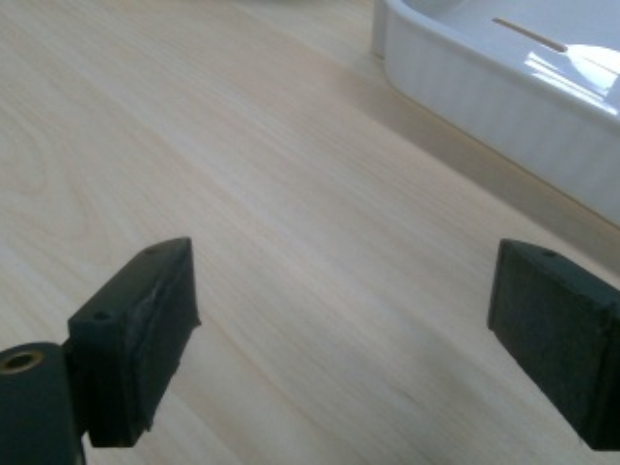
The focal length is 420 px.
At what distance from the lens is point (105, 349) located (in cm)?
6.1

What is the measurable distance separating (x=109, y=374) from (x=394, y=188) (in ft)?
0.385

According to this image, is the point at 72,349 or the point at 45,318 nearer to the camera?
the point at 72,349

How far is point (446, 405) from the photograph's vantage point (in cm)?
11.8

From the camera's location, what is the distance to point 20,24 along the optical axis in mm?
216

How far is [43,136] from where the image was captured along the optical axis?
0.174 meters

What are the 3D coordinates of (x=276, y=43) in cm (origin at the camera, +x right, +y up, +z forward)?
(-1.6, 9.0, 19.9)

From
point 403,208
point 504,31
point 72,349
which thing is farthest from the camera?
point 504,31

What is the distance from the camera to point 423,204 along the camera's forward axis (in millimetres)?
151

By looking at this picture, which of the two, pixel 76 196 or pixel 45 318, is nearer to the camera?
pixel 45 318

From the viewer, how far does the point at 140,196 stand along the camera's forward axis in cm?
15.7

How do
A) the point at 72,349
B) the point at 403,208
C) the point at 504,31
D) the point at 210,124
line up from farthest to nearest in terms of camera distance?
the point at 504,31 > the point at 210,124 > the point at 403,208 > the point at 72,349

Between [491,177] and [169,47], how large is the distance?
157mm

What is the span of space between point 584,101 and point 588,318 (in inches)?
3.11

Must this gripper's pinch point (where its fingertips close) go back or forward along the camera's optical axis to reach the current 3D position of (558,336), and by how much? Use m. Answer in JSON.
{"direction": "back", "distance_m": 0.036}

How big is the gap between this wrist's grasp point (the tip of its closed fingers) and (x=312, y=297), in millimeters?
27

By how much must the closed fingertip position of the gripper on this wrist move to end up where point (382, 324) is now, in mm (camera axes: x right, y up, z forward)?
(15, -22, 17)

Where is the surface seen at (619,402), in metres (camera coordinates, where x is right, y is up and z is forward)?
(0.049, -0.027, 0.066)

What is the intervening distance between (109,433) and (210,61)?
172 millimetres

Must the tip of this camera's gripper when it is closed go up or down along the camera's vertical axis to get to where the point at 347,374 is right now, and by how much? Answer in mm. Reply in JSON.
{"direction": "down", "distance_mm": 35}

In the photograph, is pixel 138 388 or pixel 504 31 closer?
pixel 138 388

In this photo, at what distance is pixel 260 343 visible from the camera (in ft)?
0.420

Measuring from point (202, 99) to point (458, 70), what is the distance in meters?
0.104

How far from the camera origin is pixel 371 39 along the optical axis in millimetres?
199

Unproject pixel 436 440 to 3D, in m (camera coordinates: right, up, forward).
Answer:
(0.034, -0.056, 0.113)

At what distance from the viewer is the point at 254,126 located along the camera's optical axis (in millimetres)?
173

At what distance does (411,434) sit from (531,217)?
0.277 ft
